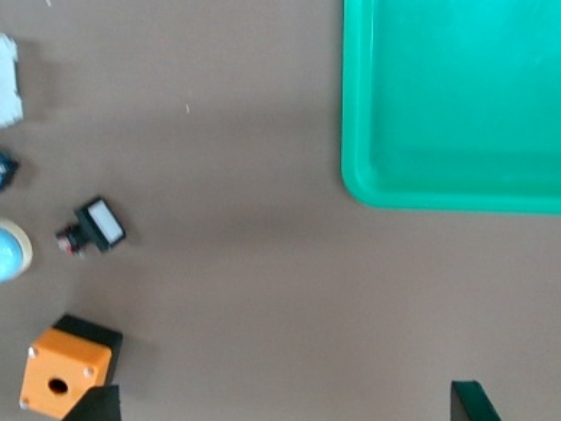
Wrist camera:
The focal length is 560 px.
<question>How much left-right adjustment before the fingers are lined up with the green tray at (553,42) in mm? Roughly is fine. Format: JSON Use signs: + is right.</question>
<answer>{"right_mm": 212}</answer>
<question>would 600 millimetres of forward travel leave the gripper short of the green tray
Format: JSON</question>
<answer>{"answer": false}</answer>
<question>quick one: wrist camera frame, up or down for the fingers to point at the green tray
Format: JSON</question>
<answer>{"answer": "up"}</answer>
